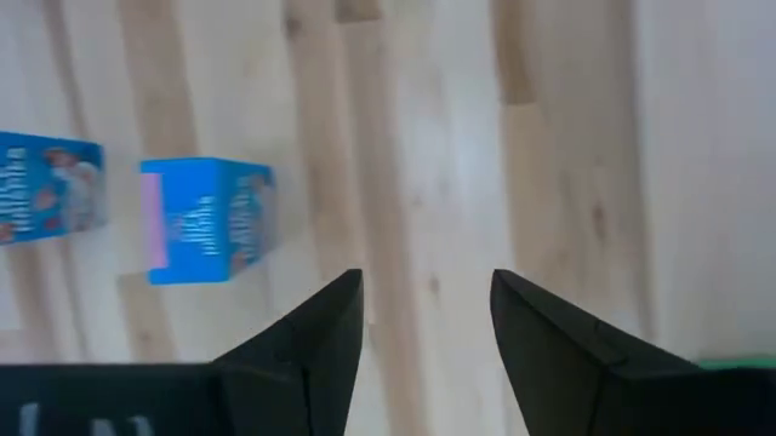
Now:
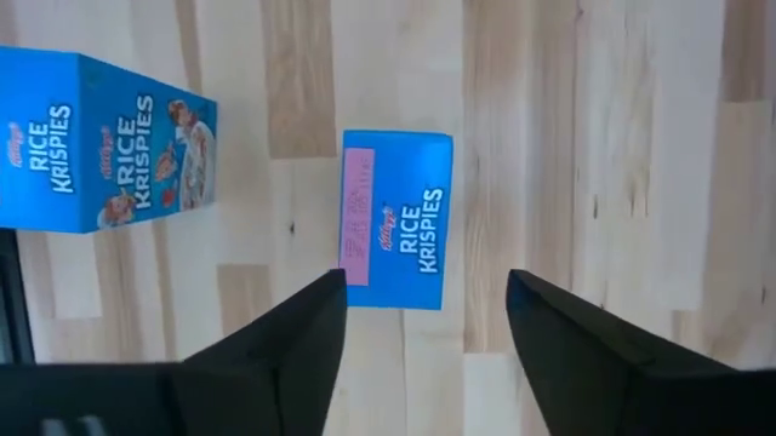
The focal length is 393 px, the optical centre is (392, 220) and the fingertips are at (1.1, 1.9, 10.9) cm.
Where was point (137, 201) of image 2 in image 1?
[16, 226]
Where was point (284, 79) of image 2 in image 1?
[153, 121]
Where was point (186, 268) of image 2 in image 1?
[90, 281]
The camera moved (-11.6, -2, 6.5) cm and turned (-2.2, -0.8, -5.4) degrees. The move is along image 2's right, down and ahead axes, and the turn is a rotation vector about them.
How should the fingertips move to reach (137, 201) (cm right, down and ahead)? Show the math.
In image 1: (16, 226)
Lens distortion: small
Corrected for the turn = (16, 226) rotated by (2.2, 0.8, 5.4) degrees = (27, 176)
Parallax in x = 27 - 137 = -110 px
Pixels from centre = 27 - 392 = -365 px
Depth = (focal length * move right - pixels from centre * move ahead) / parallax = (393 * (-11.6) - (-365) * 6.5) / (-110) = (-4558.8 - (-2372.5)) / (-110) = -2186.3 / (-110) = 19.9 cm
Right of the camera ~ -13.1 cm
Down from the camera ~ -1.0 cm
From the fingertips = (right, down, depth) - fingertips = (-13.1, -1.0, 19.9) - (1.1, 1.9, 10.9) = (-14.2, -2.9, 9.0) cm
Would closing now pinch that exact spot? no
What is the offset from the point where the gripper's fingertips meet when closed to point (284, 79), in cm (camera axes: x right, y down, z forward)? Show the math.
In image 1: (153, 121)
Lens distortion: small
Corrected for the turn = (153, 121) rotated by (2.2, 0.8, 5.4) degrees = (169, 84)
Parallax in x = 169 - 284 = -115 px
Pixels from centre = 169 - 392 = -223 px
Depth = (focal length * move right - pixels from centre * move ahead) / parallax = (393 * (-11.6) - (-223) * 6.5) / (-115) = (-4558.8 - (-1449.5)) / (-115) = -3109.3 / (-115) = 27.0 cm
Right of the camera = (x - centre x) * depth / focal length = (284 - 392) * 27.0 / 393 = -7.4 cm
Down from the camera = (y - centre y) * depth / focal length = (79 - 220) * 27.0 / 393 = -9.7 cm
From the fingertips = (right, down, depth) - fingertips = (-7.4, -9.7, 27.0) - (1.1, 1.9, 10.9) = (-8.5, -11.6, 16.1) cm
Would closing now pinch that exact spot? no
